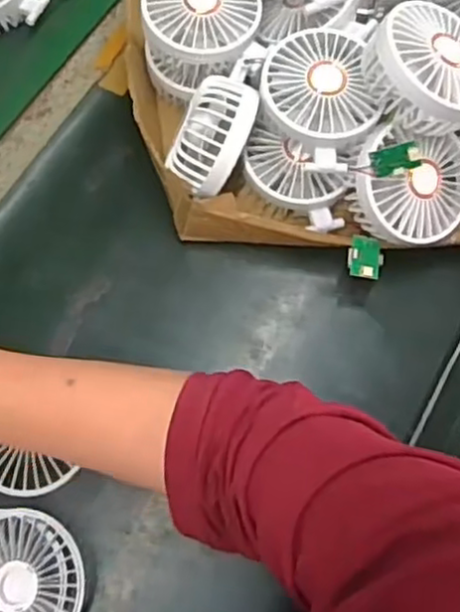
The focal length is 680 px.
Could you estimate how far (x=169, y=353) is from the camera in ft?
1.670

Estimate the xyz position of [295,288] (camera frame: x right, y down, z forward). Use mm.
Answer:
(50, -14, 520)

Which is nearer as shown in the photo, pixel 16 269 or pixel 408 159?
pixel 408 159

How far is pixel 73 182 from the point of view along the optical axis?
1.697 feet

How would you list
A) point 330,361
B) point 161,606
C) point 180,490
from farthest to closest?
point 330,361
point 161,606
point 180,490

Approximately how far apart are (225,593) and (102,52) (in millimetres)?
426

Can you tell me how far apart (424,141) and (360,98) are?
52mm

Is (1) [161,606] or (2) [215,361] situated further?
(2) [215,361]

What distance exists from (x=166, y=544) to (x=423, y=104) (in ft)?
1.080

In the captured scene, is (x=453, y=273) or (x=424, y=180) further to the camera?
(x=453, y=273)

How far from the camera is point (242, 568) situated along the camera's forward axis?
455mm

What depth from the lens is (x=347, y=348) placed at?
1.663 feet

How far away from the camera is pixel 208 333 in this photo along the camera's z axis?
514 mm

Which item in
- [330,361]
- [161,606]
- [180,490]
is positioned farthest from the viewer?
[330,361]

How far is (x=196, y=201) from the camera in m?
0.470

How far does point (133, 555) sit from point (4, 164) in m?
0.307

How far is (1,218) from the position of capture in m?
0.499

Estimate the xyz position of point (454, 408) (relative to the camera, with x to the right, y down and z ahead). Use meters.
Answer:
(0.156, 0.070, 0.490)

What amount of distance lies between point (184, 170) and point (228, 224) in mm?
49

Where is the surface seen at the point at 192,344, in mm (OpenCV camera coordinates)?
(-29, 28, 512)

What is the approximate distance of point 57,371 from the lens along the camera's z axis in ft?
1.347

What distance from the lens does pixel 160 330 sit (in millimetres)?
510

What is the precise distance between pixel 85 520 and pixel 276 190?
262 millimetres
